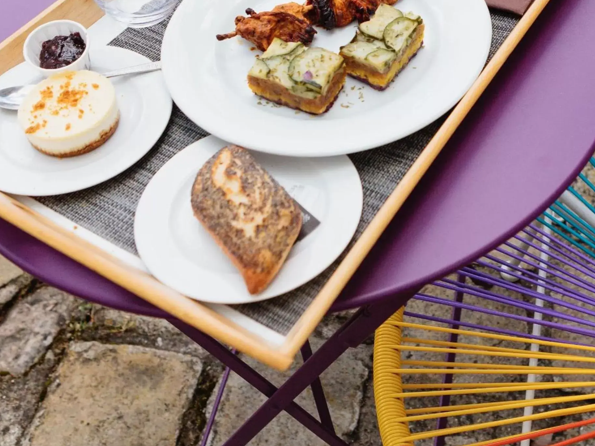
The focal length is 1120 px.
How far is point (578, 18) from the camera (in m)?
0.94
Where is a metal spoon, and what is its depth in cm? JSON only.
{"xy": [23, 90], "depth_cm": 88.7}
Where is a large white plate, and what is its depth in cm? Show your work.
Position in the image: (357, 104)
Edges: (164, 65), (490, 28)
Size in pixels = √((490 - 164)² + (65 - 28)²) = 328 px
Actual size ≈ 26.1 cm
Depth = focal length · actual size / size in pixels = 1120 · 26.1 / 328 = 89.1 cm
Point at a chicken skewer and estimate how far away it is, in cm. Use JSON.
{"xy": [320, 8], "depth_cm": 92.2}
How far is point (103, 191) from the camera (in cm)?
83.4
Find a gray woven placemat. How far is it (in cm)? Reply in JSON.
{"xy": [181, 131], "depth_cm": 87.0}
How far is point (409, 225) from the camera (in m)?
0.81
